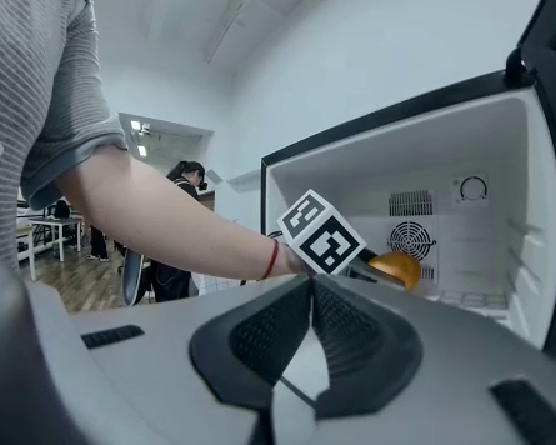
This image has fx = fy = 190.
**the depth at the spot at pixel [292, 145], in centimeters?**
Looks like 28.3cm.

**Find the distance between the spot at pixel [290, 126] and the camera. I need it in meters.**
Looks like 1.315m.

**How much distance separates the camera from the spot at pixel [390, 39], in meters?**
Around 0.582m.

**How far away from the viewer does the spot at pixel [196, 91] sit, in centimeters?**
205.2cm or so.

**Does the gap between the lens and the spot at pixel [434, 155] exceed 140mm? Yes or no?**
yes

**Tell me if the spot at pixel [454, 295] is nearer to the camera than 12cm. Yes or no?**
no

